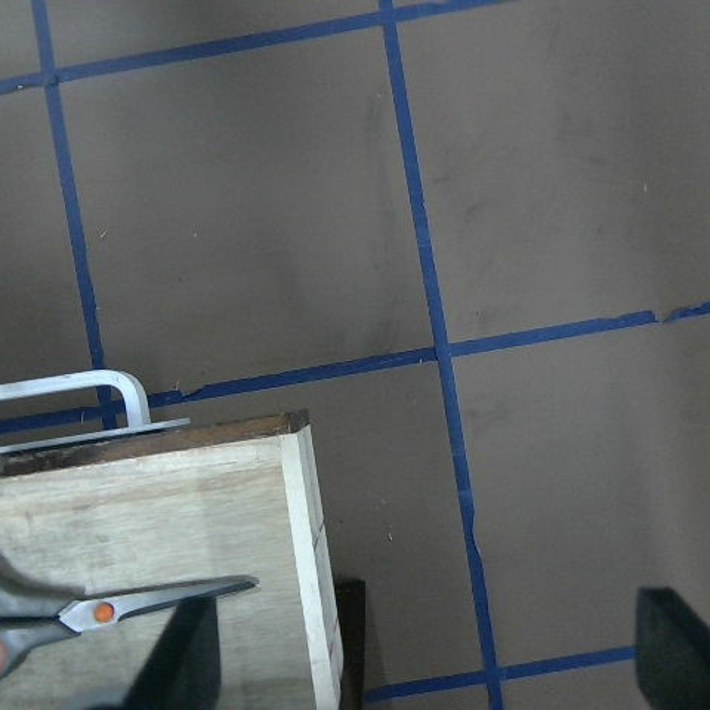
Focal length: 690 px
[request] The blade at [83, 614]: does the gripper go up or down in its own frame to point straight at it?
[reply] down
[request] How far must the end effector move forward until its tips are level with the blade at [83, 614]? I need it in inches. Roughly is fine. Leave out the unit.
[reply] 8
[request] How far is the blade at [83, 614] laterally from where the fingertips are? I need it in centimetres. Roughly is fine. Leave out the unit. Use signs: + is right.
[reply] -17
